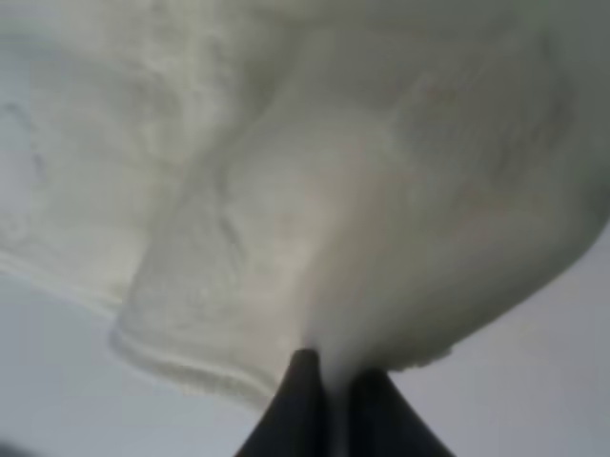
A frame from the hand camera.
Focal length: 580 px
Can you see whether point <608, 395> or point <96, 220> is farther from the camera? Answer: Point <96, 220>.
Can you see whether point <487, 436> or point <44, 360> is farther from the camera? Answer: Point <44, 360>.
For this image, determine the depth of point <176, 383>. (in mm) Answer: Approx. 187 mm.
Measure point <96, 220> to point <457, 394>, straight line. (in mm) Answer: Approx. 119 mm.
Estimate how far from the lens point <457, 394> is. (in mm) Answer: Approx. 163 mm.
Point <77, 64> closer than 370 mm to the lens? Answer: Yes.
